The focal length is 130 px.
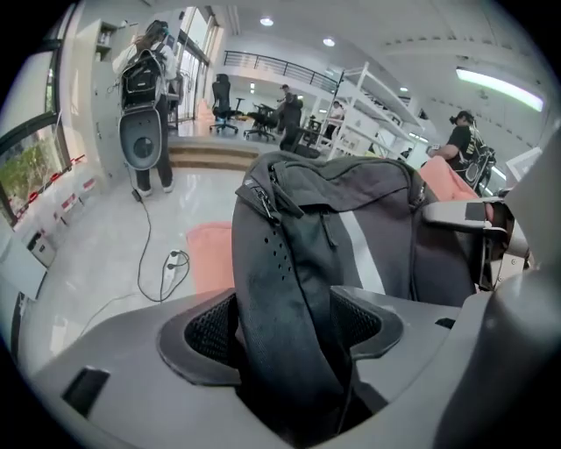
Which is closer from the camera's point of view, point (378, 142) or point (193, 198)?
point (193, 198)

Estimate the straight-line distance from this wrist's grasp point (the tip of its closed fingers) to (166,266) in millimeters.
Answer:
930

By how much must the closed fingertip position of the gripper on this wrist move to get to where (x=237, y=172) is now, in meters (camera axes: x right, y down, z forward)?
(-0.640, -0.756, 1.599)

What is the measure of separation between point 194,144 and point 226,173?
0.859 m

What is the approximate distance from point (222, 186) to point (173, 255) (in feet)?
3.120

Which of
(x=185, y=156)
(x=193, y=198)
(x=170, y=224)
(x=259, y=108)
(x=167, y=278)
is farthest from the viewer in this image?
(x=259, y=108)

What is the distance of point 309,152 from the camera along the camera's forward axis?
1807mm

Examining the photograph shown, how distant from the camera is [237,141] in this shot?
2.008 meters

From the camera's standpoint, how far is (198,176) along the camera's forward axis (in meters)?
1.435

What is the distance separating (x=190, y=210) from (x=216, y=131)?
7.654ft

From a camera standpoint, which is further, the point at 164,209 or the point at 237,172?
the point at 237,172

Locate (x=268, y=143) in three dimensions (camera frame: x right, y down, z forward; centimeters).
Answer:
(-26.4, -145.9, 220.4)

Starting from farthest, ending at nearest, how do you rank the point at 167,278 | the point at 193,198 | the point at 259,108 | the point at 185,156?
the point at 259,108 > the point at 185,156 > the point at 193,198 > the point at 167,278

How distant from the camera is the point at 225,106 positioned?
1.985m

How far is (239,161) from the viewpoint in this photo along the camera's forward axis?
69.56 inches

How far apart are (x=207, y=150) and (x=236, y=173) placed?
630 millimetres

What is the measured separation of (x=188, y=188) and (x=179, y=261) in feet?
2.980

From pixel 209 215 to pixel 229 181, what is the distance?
2.067ft

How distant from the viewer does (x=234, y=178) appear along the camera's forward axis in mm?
1585

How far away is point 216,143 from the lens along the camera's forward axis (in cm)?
183.1

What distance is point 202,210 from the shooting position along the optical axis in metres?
1.103

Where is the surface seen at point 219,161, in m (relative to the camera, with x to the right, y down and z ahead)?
(-0.875, -0.850, 1.637)

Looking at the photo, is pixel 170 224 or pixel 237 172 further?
pixel 237 172

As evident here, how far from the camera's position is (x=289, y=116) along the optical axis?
1529 mm

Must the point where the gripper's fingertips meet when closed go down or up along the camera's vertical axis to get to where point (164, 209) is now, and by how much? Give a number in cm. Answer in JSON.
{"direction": "up", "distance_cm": 18.3}

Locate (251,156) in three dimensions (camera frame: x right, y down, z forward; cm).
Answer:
(-50.3, -105.1, 193.2)

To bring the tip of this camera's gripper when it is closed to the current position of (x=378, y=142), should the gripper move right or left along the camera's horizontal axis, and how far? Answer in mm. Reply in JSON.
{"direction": "right", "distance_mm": 1683}
